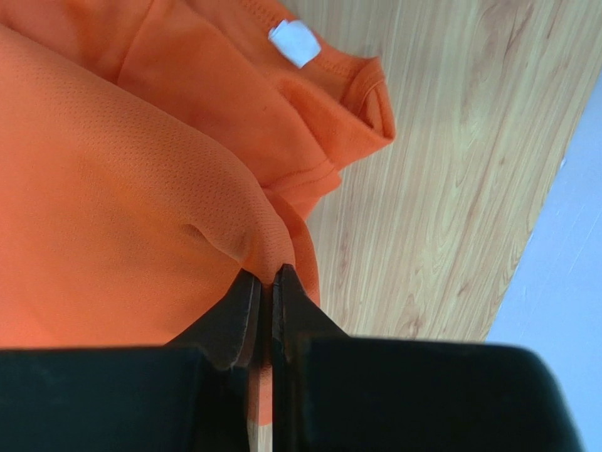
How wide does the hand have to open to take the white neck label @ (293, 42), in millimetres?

I'd put it at 26 mm.

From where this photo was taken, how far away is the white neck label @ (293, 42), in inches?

Depth: 8.4 in.

